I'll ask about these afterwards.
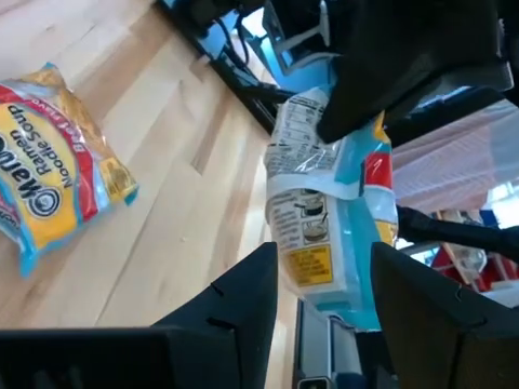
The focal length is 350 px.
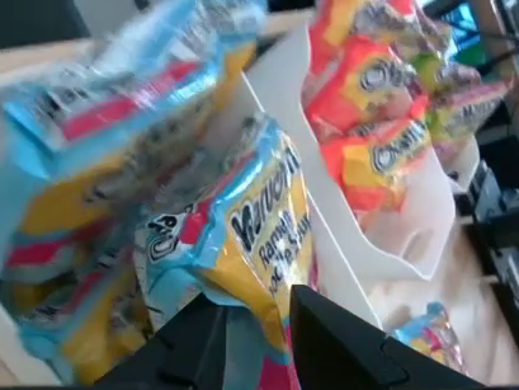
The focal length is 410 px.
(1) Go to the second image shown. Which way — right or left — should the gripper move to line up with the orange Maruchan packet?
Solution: right
